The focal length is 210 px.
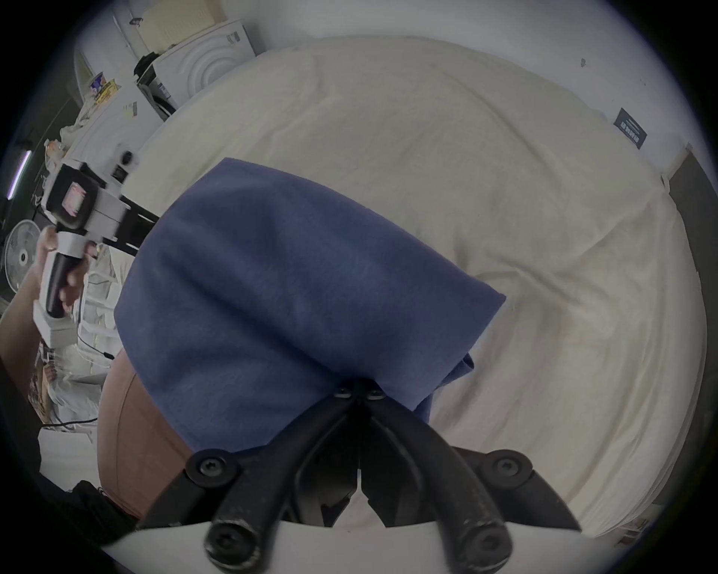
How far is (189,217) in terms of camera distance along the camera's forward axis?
13.3 centimetres

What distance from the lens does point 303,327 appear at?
0.369ft

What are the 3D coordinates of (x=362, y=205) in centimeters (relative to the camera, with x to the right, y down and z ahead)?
(0.3, -5.6, 13.9)

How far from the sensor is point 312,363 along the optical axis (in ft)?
0.373

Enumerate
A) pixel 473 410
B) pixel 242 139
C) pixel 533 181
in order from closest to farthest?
pixel 473 410 < pixel 533 181 < pixel 242 139

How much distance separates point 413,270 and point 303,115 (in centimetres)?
22.5

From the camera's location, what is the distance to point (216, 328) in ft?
0.383

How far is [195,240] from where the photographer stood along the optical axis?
12.5 cm

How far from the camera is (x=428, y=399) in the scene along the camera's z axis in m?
0.102

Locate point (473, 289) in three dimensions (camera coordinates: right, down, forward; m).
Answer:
(0.065, 0.001, 0.109)

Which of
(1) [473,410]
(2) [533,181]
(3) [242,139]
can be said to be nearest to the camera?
(1) [473,410]

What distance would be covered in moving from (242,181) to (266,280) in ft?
0.294

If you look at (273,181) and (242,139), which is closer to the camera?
(273,181)

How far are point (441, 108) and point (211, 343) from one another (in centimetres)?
30.0

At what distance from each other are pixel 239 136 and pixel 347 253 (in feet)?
0.797

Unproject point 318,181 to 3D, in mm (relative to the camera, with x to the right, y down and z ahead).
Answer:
(-31, -83, 150)

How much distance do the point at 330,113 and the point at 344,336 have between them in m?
0.229

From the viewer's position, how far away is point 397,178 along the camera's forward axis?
0.141m

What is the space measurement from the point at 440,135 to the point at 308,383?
0.724ft

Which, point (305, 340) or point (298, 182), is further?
point (298, 182)

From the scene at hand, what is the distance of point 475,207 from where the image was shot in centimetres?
12.7

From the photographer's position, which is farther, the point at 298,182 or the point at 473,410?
the point at 298,182

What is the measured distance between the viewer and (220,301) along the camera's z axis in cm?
12.1
